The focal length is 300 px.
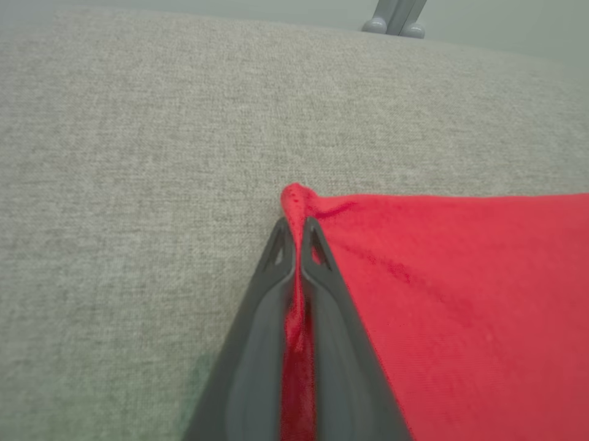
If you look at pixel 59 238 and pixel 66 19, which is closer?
pixel 59 238

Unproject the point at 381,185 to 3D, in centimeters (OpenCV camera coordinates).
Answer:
(3.6, -1.5, 12.5)

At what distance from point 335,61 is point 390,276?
128 mm

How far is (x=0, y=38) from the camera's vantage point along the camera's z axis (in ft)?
0.462

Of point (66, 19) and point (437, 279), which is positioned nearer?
point (437, 279)

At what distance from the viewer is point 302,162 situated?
0.410ft

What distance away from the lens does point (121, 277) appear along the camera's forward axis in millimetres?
91

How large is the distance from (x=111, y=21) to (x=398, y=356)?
8.51 inches

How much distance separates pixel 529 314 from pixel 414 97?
0.117 metres

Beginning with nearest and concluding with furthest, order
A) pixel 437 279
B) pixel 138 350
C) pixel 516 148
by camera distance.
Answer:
pixel 138 350 < pixel 437 279 < pixel 516 148

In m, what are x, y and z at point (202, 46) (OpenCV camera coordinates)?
(-0.049, -0.094, 0.157)

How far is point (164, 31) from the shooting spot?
16.1 cm

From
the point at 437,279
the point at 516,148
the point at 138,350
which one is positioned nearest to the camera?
the point at 138,350

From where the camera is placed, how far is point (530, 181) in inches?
5.58

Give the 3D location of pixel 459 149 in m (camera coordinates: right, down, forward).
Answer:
(0.080, -0.035, 0.146)

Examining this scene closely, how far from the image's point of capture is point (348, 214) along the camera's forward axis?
0.391 feet

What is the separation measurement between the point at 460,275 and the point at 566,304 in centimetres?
4.1

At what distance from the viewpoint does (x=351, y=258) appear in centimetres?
10.9

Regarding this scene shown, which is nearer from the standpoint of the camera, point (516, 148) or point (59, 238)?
point (59, 238)

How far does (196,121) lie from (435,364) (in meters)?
0.128

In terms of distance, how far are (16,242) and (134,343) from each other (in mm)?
52

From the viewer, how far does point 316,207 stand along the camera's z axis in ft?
0.374

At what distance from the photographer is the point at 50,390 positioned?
7.5cm
